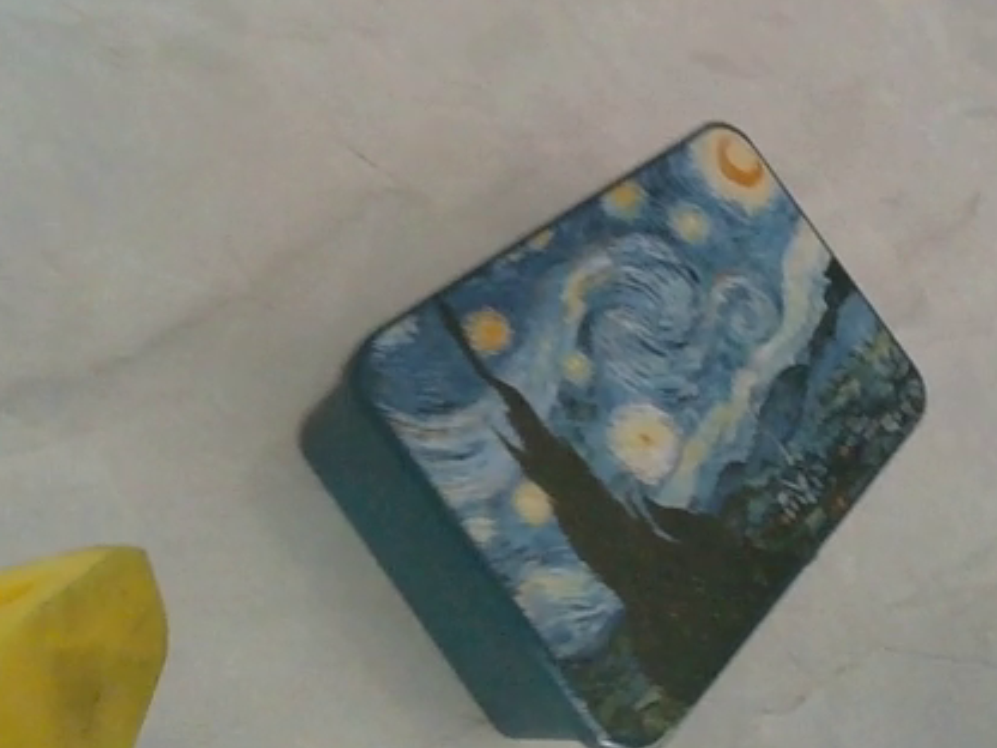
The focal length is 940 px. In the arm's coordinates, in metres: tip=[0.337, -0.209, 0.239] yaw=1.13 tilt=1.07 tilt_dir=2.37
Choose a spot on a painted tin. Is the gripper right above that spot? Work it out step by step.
Painted tin: at (595, 451)
Where the gripper would land: (219, 716)
Offset right in the image ≈ 0.073 m
Offset up in the image ≈ 0.063 m
Image right, in the arm's axes = (cos(yaw), sin(yaw)) = (cos(1.13), sin(1.13)) = (0.427, 0.904)
Image up, in the arm's axes = (-sin(yaw), cos(yaw)) = (-0.904, 0.427)
Move = offset right × image right + offset up × image up = 0.073 × (0.427, 0.904) + 0.063 × (-0.904, 0.427) = (-0.026, 0.093) m
Goal = tip + move = (0.337, -0.209) + (-0.026, 0.093) = (0.311, -0.116) m
Distance to move = √((-0.026)² + 0.093²) = 0.097 m
Lined up (within 0.02 m)? 0.097 ≥ 0.02, so no
